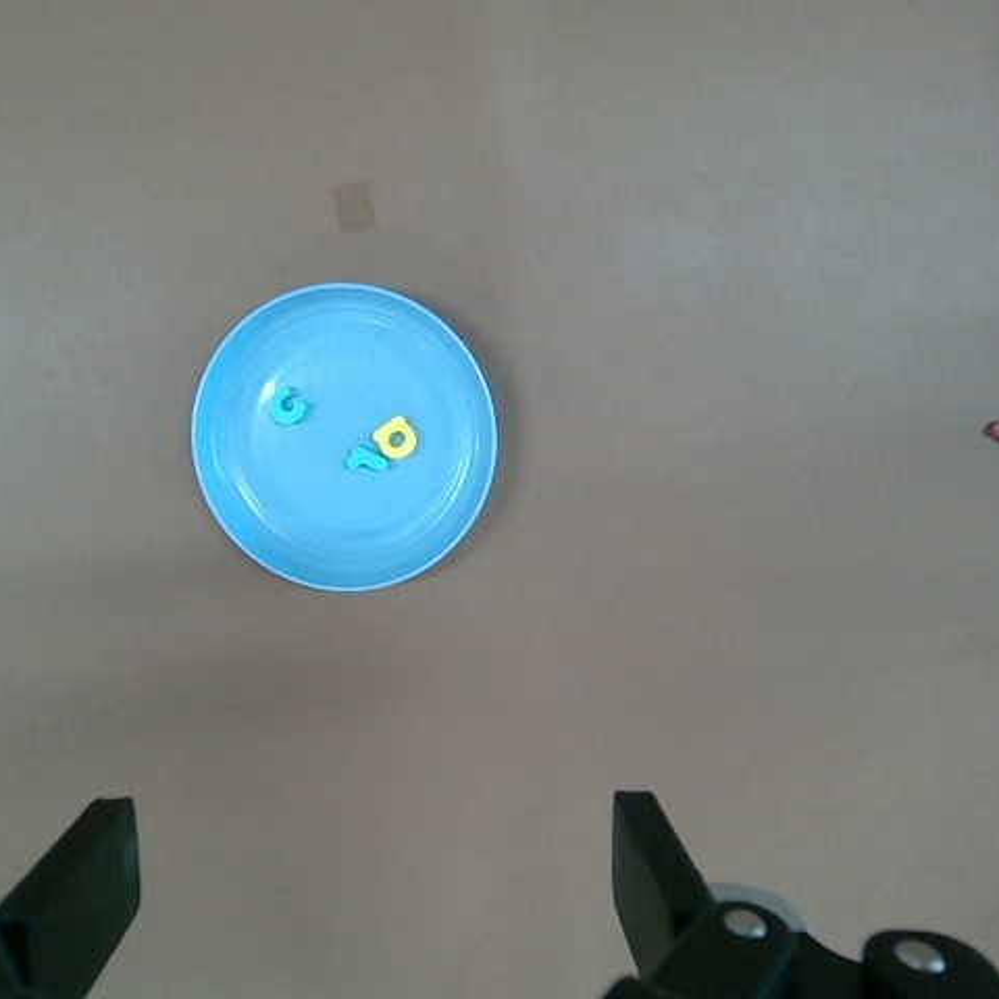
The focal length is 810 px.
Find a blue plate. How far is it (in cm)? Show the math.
Pixel: (329, 363)
Edge pixels: (235, 328), (453, 546)
Span in pixels = √((453 − 235)² + (546 − 328)²) = 308 px
Physical span ≈ 19.7 cm
Depth = focal length × physical span / span in pixels = 810 × 19.7 / 308 = 51.8 cm
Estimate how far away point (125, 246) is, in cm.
52.7
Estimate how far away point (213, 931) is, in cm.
60.9
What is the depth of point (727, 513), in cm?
53.6
